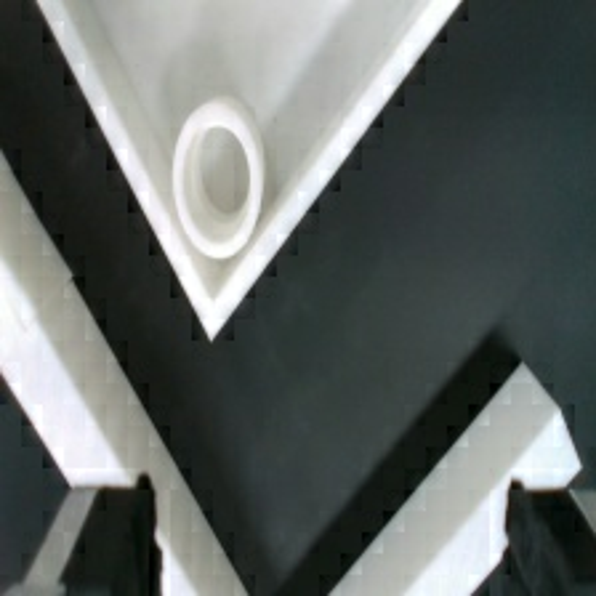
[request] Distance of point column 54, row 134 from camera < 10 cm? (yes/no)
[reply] No
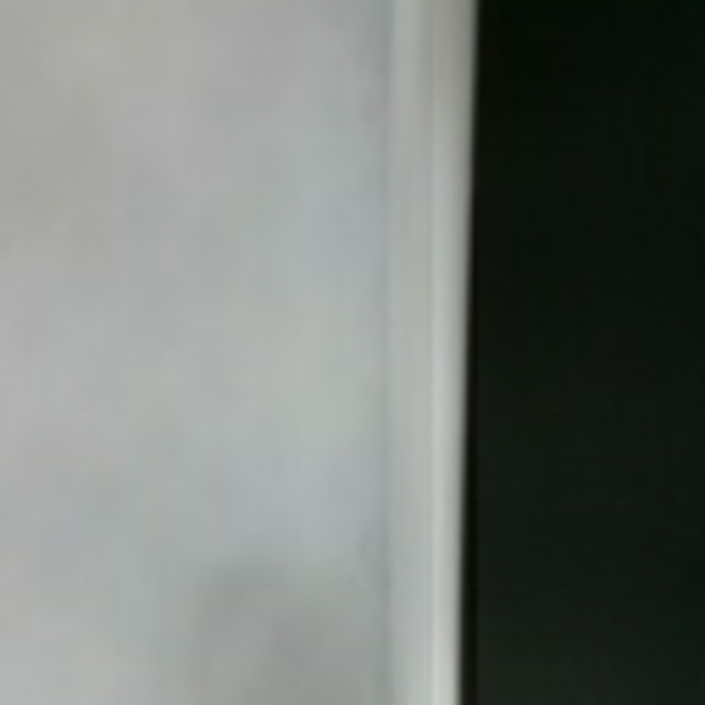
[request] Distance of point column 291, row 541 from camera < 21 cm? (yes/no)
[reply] Yes
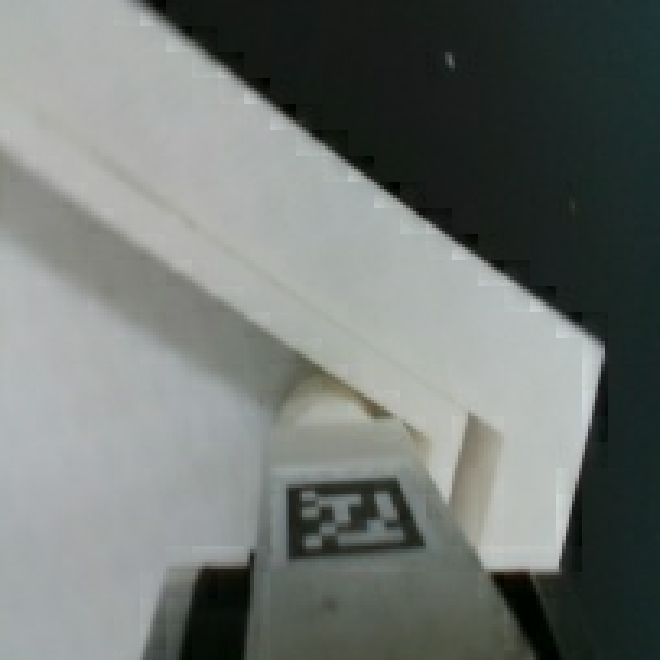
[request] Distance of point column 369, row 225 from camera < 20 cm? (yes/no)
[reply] Yes
